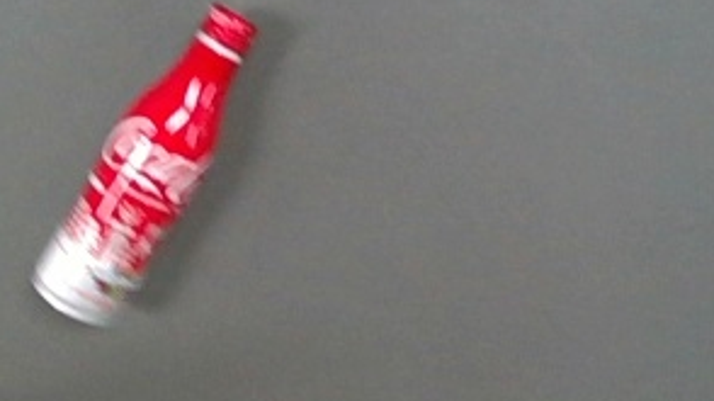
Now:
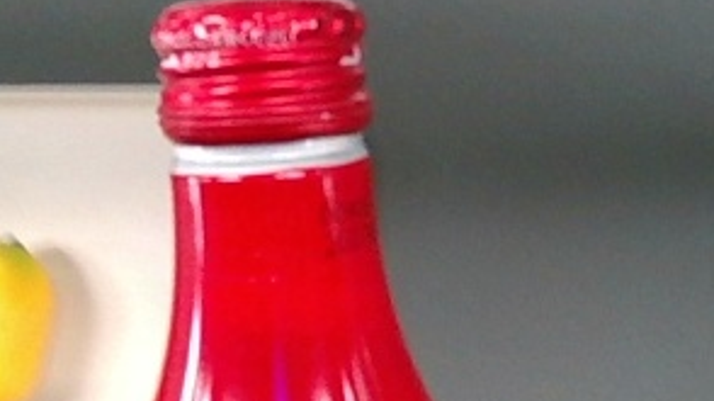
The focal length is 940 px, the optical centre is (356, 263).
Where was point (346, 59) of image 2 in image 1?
moved
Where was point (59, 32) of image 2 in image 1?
out of view
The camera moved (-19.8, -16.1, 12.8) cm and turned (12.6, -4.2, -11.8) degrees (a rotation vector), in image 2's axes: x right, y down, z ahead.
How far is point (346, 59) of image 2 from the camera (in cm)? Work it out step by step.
Same point in image 1: it moved, so can't triangulate
Depth by eye ≈ 11.6 cm
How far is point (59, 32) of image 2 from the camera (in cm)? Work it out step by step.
Same point in image 1: out of view, so can't triangulate
Depth by eye ≈ 44.5 cm
